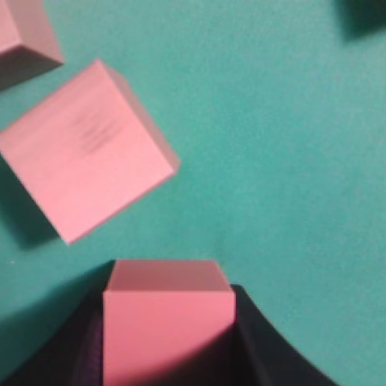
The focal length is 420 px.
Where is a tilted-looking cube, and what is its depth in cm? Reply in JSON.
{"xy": [84, 148], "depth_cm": 9.4}
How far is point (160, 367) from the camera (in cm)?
9.9
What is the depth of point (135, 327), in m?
0.098
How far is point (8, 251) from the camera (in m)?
0.130
